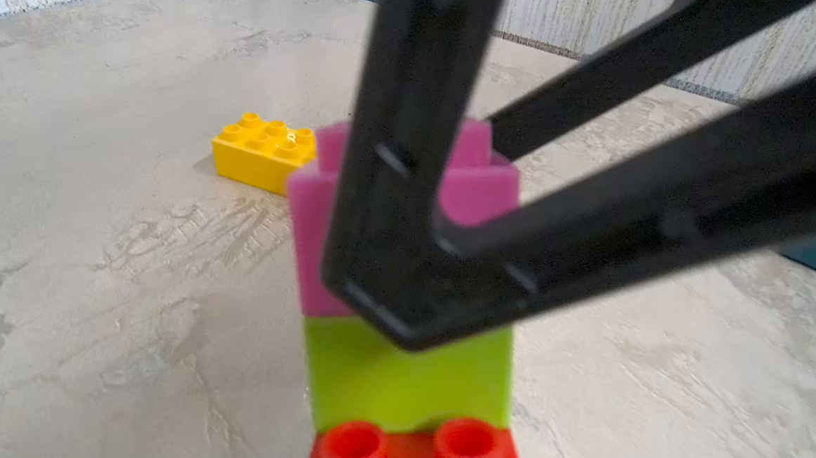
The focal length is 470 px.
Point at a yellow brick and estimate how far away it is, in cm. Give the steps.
Pixel: (259, 148)
Edges: (252, 185), (272, 121)
Span in pixels = √((272 − 252)² + (185 − 121)²) = 67 px
True span ≈ 3.4 cm
Distance = focal length × true span ÷ span in pixels = 470 × 3.4 ÷ 67 = 23.9 cm
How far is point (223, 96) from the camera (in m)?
0.31
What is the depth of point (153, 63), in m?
0.34
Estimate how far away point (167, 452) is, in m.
0.14
